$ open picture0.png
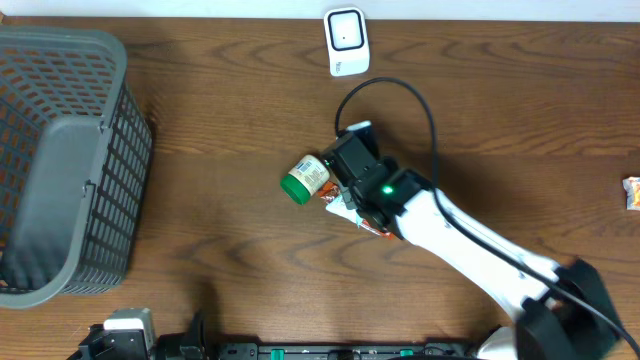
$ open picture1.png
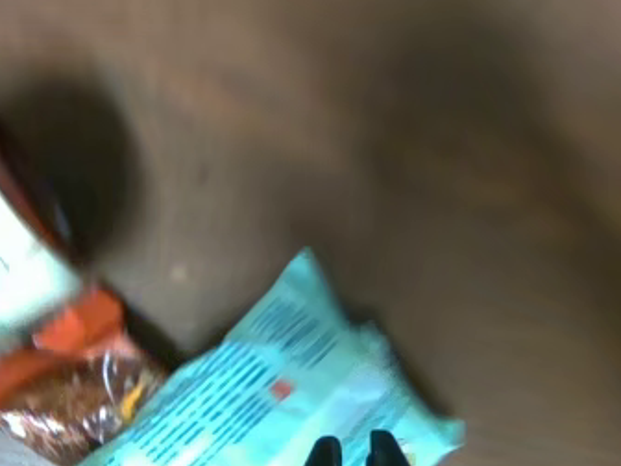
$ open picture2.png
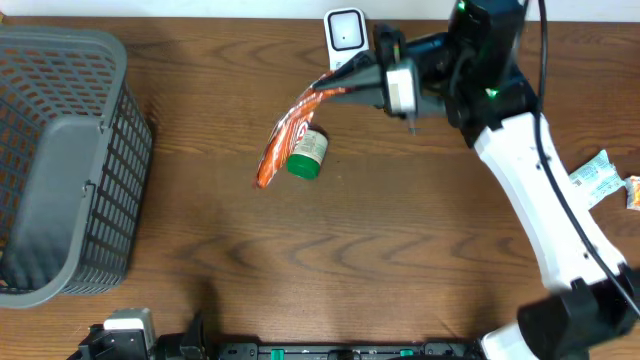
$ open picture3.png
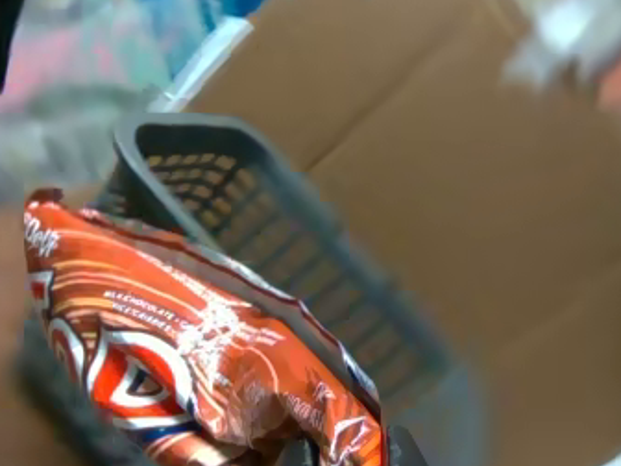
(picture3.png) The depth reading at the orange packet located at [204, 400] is 10.4 centimeters.
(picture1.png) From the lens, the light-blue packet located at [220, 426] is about 17.6 centimeters away.
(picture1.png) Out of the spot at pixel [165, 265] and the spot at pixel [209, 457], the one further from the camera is the spot at pixel [165, 265].
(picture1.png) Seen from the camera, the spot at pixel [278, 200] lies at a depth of 21.2 centimeters.
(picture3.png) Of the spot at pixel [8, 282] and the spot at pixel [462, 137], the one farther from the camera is the spot at pixel [462, 137].
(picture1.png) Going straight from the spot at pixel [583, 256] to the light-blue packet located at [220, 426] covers 14.8 centimeters.
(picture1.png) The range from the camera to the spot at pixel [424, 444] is 19.4 centimeters.
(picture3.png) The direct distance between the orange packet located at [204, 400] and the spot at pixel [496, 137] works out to 77.8 centimeters.
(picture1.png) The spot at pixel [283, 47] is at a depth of 21.9 centimeters.
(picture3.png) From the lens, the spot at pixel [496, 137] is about 81.4 centimeters away.
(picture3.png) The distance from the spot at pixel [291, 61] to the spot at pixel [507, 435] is 64.1 centimeters.
